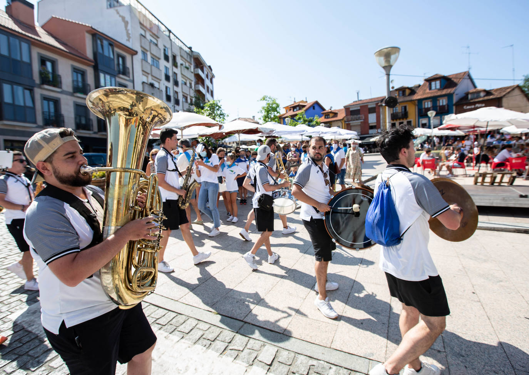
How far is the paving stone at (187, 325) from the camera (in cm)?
290.0
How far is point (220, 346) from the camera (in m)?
2.566
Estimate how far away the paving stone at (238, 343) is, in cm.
260.5
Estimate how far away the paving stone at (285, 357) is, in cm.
240.6
